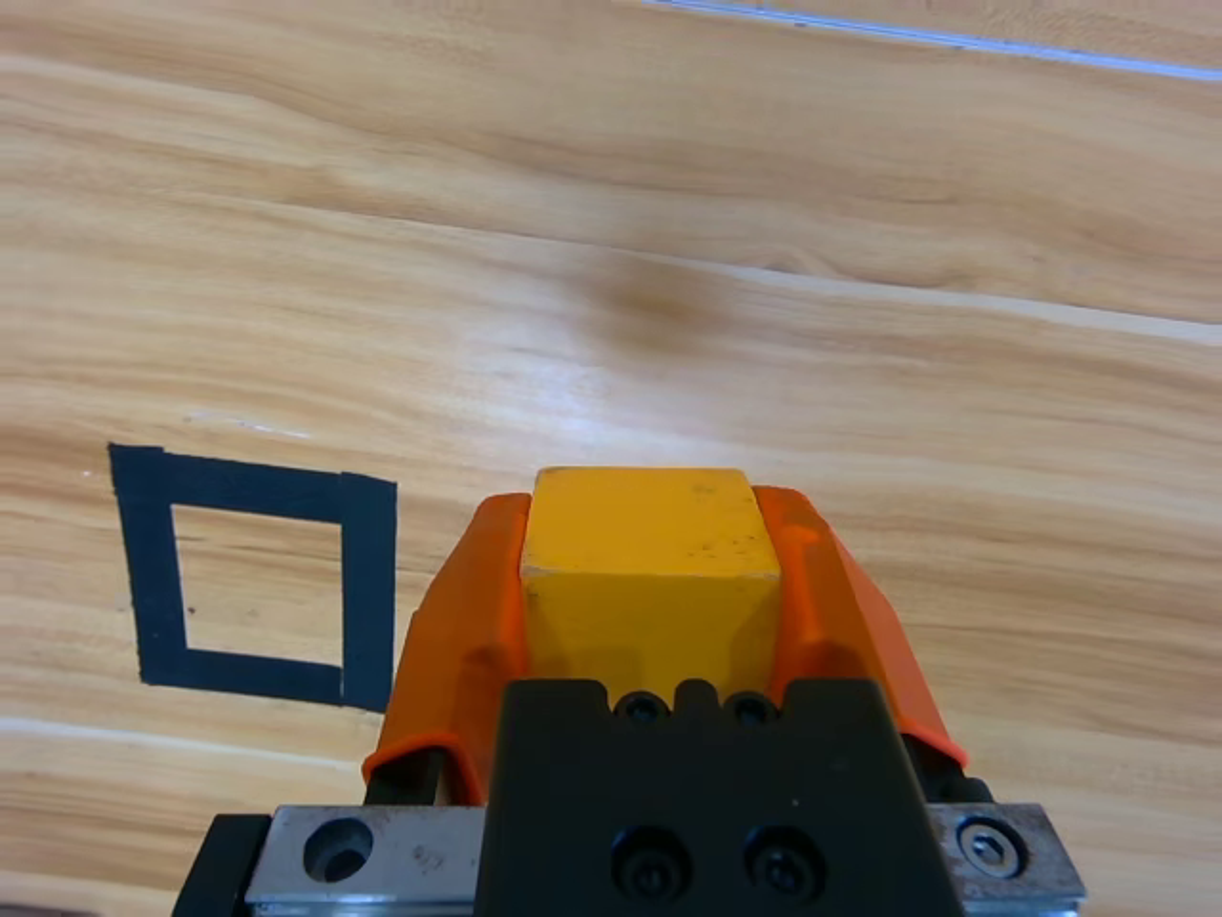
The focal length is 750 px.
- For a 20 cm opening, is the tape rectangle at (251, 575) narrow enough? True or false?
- True.
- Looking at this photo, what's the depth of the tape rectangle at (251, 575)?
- The tape rectangle at (251, 575) lies at roughly 27.7 cm from the camera.
